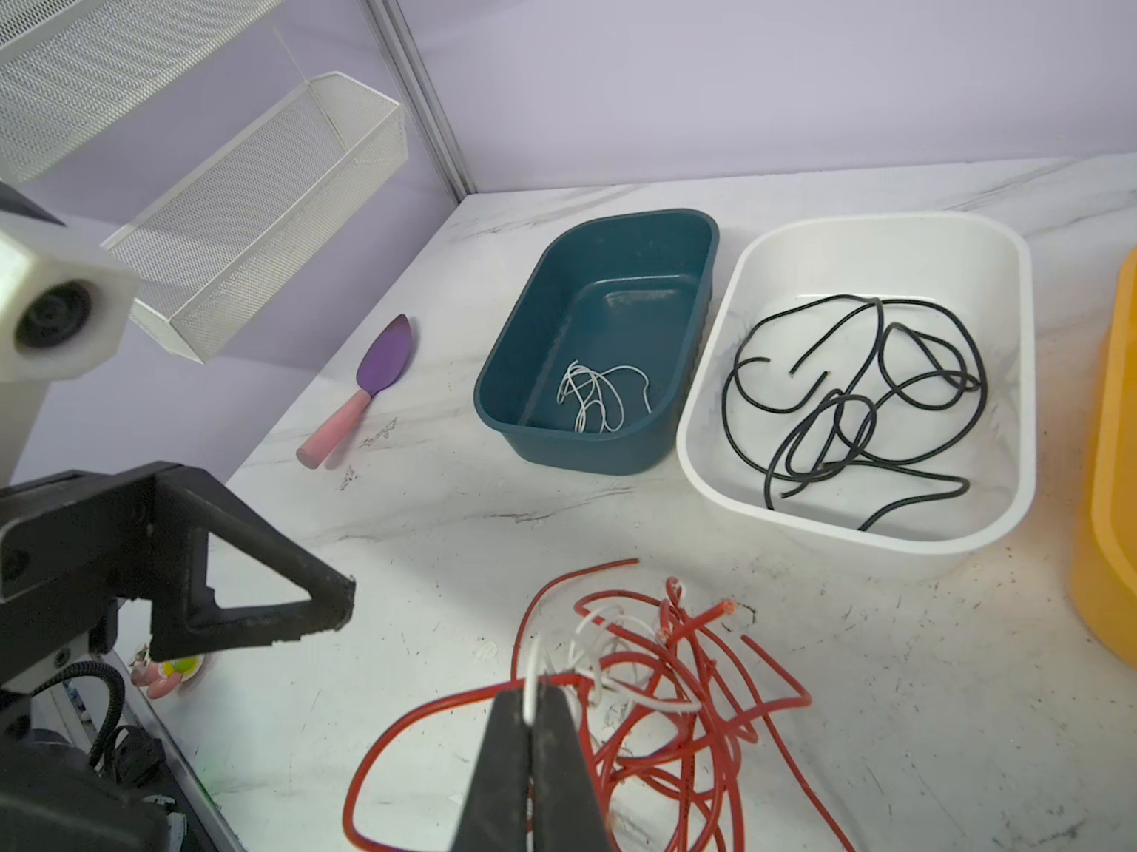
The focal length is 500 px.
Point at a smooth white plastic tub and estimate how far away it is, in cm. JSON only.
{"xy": [955, 260], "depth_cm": 33.8}
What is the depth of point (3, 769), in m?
0.09
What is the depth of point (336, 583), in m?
0.17
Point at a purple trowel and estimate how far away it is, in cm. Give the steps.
Position in the image: (382, 364)
Edges: (311, 467), (410, 325)
Apparent size = sqrt((410 - 311)^2 + (467 - 325)^2) = 173 px
True size ≈ 19.6 cm
Distance from the camera = focal length * true size / apparent size = 500 * 19.6 / 173 = 56.6 cm
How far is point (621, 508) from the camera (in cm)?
36.9
